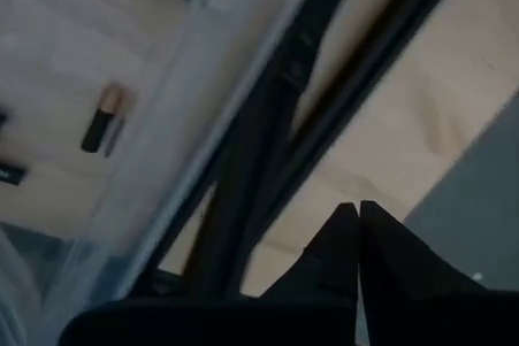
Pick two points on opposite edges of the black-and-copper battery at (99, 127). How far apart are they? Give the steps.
Real span: about 4.4 cm
Opposite edges: (89, 152), (118, 85)
Apparent span = sqrt((118 - 89)^2 + (152 - 85)^2) = 73 px
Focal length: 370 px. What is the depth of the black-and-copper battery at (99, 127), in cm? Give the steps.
Depth = focal length * real span / apparent span = 370 * 4.4 / 73 = 22.3 cm
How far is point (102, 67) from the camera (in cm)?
21.1
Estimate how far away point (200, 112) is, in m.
0.237
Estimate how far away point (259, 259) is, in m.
0.296
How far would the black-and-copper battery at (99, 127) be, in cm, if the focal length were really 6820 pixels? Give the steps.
Depth = focal length * real span / apparent span = 6820 * 4.4 / 73 = 411.1 cm
